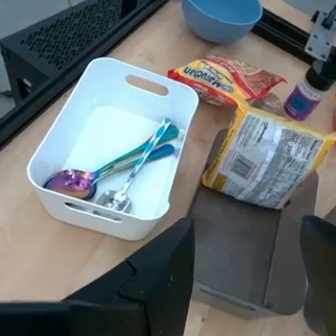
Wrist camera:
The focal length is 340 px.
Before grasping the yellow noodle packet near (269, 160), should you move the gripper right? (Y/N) Y
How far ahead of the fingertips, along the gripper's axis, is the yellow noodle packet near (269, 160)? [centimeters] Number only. 27.6
